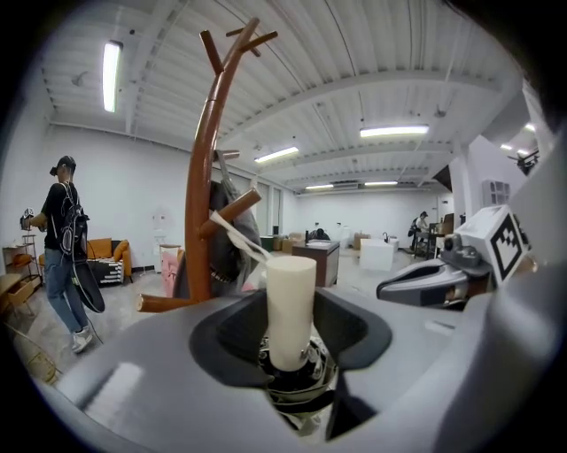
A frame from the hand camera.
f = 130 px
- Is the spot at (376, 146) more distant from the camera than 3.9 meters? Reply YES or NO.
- NO.
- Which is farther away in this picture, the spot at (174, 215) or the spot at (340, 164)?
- The spot at (340, 164).
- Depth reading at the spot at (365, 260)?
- 2.91 meters.
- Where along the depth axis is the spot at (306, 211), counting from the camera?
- 5.79 meters.
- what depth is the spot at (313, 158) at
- 3.37 meters.
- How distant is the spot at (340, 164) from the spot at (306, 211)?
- 2.56 meters.
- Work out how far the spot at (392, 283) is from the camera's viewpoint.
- 0.13 meters.
